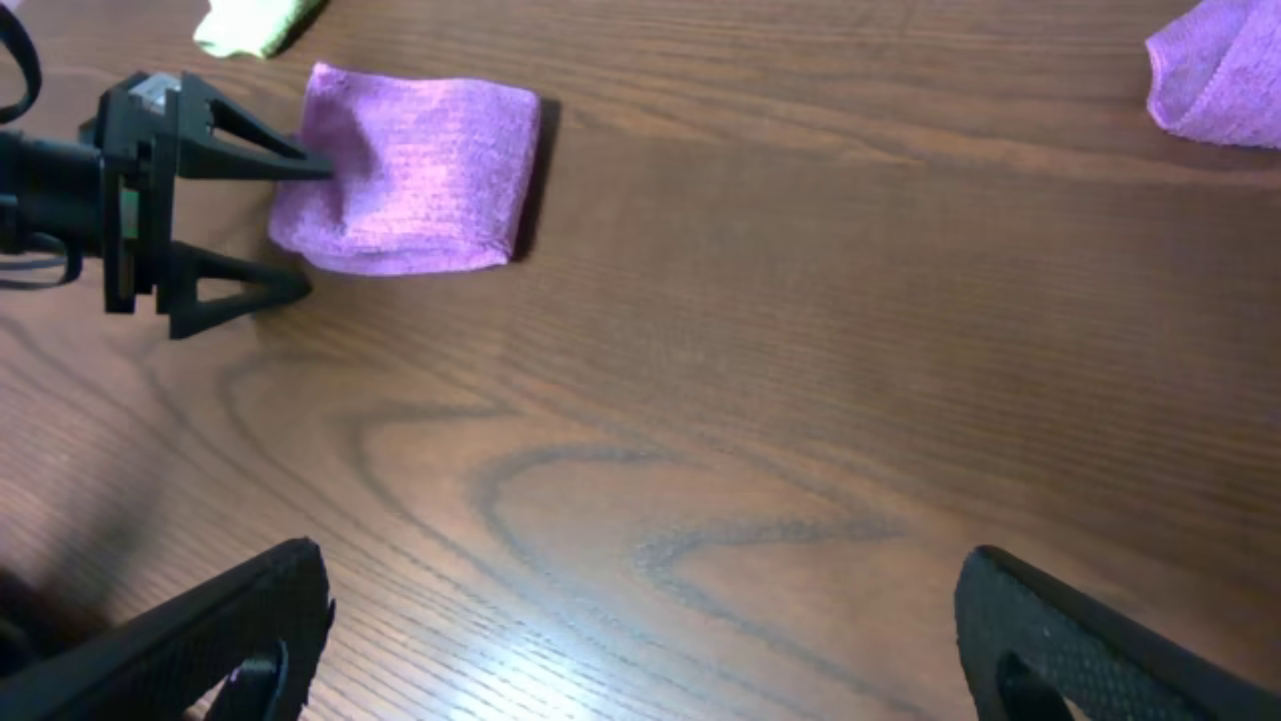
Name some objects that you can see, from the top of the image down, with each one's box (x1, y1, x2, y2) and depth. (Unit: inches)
- purple folded towel: [1147, 0, 1281, 148]; 10.6 in
- purple folded towel: [270, 62, 540, 276]; 14.4 in

